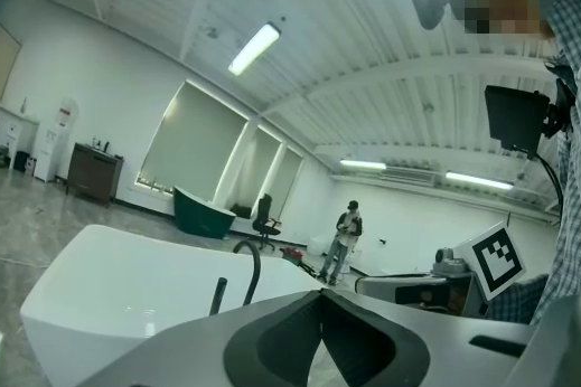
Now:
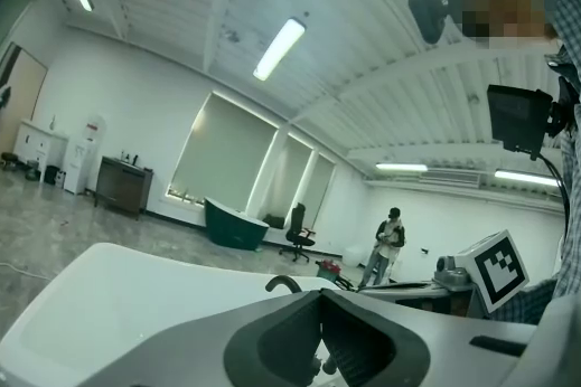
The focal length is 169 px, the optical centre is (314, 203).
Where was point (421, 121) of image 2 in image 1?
[382, 124]
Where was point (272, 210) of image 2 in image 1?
[239, 200]
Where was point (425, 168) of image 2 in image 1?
[385, 166]
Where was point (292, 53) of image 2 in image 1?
[267, 51]
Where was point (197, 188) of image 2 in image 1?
[166, 176]
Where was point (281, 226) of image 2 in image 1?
[248, 216]
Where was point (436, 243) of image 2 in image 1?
[393, 235]
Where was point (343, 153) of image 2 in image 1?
[310, 148]
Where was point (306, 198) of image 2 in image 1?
[272, 189]
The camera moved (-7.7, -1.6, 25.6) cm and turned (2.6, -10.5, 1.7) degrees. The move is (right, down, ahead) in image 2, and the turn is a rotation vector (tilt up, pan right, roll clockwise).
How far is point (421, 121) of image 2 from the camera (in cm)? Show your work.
In image 1: (382, 124)
Lens distortion: too large to triangulate
Depth ≈ 248.3 cm
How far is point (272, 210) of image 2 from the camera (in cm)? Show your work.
In image 1: (239, 200)
Lens distortion: small
With the camera's turn undone = (239, 200) rotated by (-2.6, 10.5, -1.7) degrees = (274, 209)
Disparity in x = 274 − 272 = 2 px, too small to triangulate
Depth ≈ 418.3 cm
